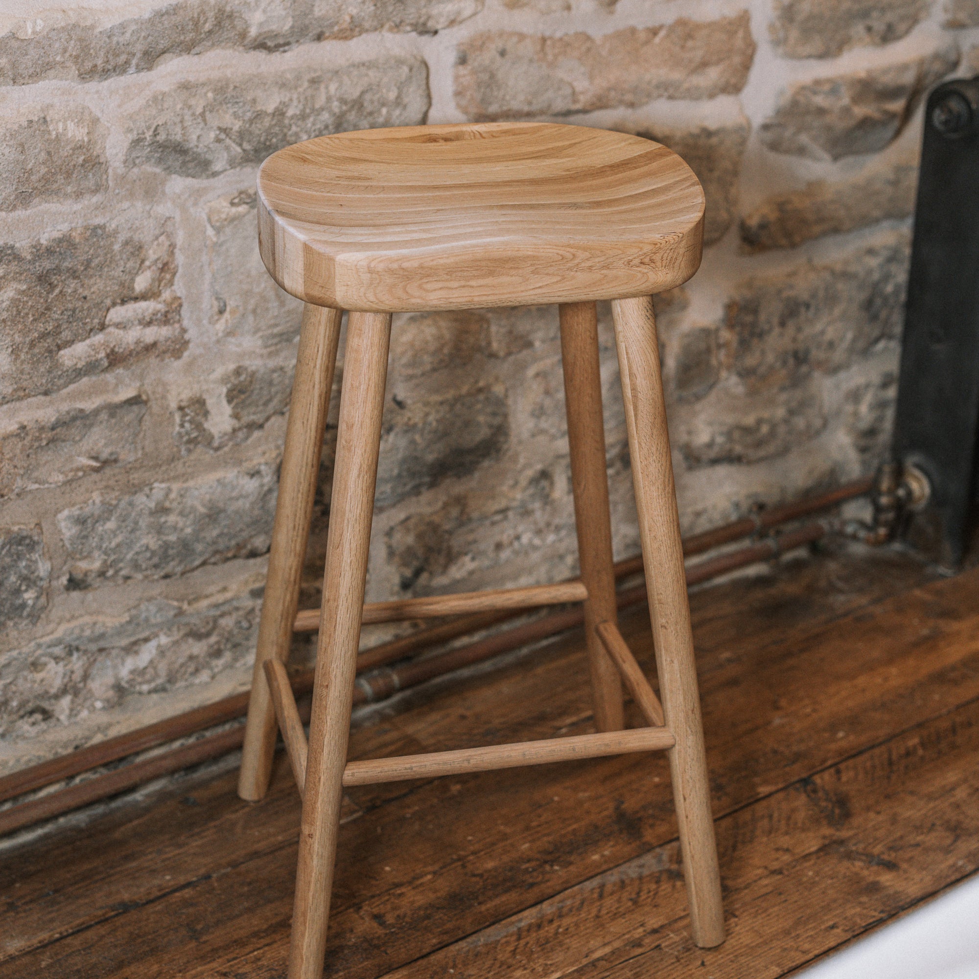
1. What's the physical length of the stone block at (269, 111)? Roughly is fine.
A ruler laid along the stone block at (269, 111) would read about 0.3 m.
